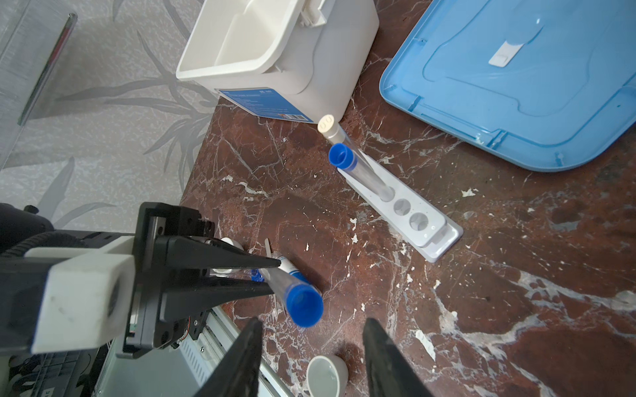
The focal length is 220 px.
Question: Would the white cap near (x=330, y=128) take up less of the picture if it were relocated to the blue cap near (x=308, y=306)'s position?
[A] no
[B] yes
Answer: A

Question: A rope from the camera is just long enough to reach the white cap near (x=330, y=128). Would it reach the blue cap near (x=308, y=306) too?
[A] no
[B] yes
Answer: B

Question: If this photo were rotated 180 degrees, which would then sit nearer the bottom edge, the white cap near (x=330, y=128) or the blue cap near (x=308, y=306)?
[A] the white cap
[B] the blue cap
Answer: A

